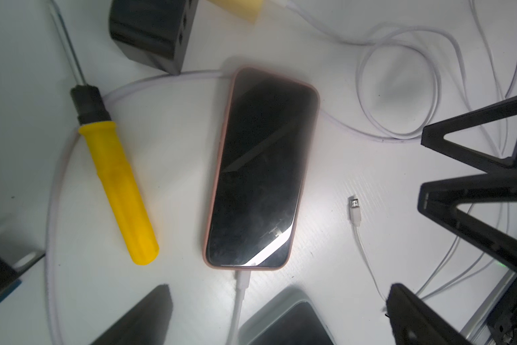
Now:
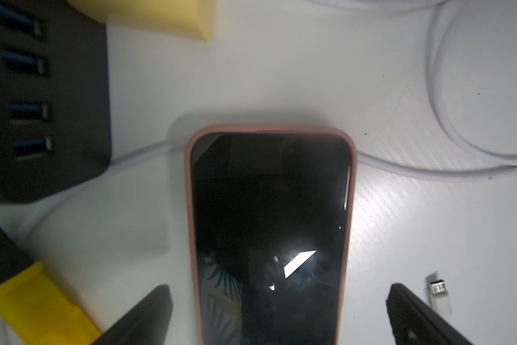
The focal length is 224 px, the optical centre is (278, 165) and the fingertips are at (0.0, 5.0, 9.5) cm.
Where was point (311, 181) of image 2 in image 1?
[296, 111]
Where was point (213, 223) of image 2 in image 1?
[239, 122]
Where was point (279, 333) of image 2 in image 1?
[262, 206]
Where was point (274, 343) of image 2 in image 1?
[257, 213]
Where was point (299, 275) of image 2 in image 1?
[280, 168]
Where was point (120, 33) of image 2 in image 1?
[204, 5]
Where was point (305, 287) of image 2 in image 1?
[282, 177]
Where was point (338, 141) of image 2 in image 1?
[312, 92]
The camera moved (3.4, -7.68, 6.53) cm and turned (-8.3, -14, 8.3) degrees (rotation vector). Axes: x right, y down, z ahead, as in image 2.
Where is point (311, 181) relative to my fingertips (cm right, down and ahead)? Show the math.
Match in image 1: (296, 111)
Lens distortion: small
With the camera's turn undone = (296, 111) rotated by (8.3, 14, -8.3) degrees = (344, 65)
Parallax in y = 65 - 181 = -116 px
Pixels from centre = 65 - 165 = -100 px
Depth = (focal length · move down - pixels from centre · move ahead) / parallax = (224 · (-7.68) - (-100) · 6.53) / (-116) = (-1720.32 - (-653)) / (-116) = -1067.32 / (-116) = 9.2 cm
Right of the camera = (x - centre x) · depth / focal length = (311 - 278) · 9.2 / 224 = 1.4 cm
Down from the camera = (y - centre y) · depth / focal length = (181 - 165) · 9.2 / 224 = 0.7 cm
Offset = (right, down, depth) - fingertips = (1.4, 0.7, 9.2) - (0.0, 5.0, 9.5) = (1.4, -4.3, -0.3) cm
If I closed now, would that point be between the fingertips? no
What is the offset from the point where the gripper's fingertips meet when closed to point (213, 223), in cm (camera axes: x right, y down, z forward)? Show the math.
Match in image 1: (239, 122)
Lens distortion: small
With the camera's turn undone = (239, 122) rotated by (8.3, 14, -8.3) degrees = (285, 90)
Parallax in y = 90 - 223 = -133 px
Pixels from centre = 90 - 165 = -75 px
Depth = (focal length · move down - pixels from centre · move ahead) / parallax = (224 · (-7.68) - (-75) · 6.53) / (-133) = (-1720.32 - (-489.75)) / (-133) = -1230.57 / (-133) = 9.3 cm
Right of the camera = (x - centre x) · depth / focal length = (213 - 278) · 9.3 / 224 = -2.7 cm
Down from the camera = (y - centre y) · depth / focal length = (223 - 165) · 9.3 / 224 = 2.4 cm
Offset = (right, down, depth) - fingertips = (-2.7, 2.4, 9.3) - (0.0, 5.0, 9.5) = (-2.7, -2.6, -0.2) cm
If I closed now, would that point be between the fingertips? no
